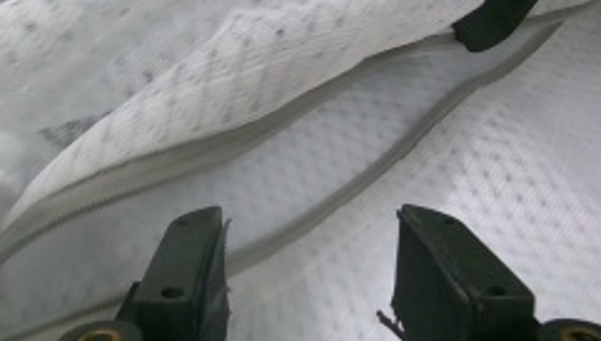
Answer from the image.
The spot at (407, 307) sits 9.6 centimeters from the camera.
The spot at (557, 185) and the spot at (407, 307) sit about 11.7 centimeters from each other.
In this image, the depth of the spot at (557, 185) is roughly 18.9 centimeters.
In camera coordinates, the spot at (425, 297) has a depth of 8.7 centimeters.
Between the spot at (594, 337) and the spot at (235, 245), the one closer to the camera is the spot at (594, 337).
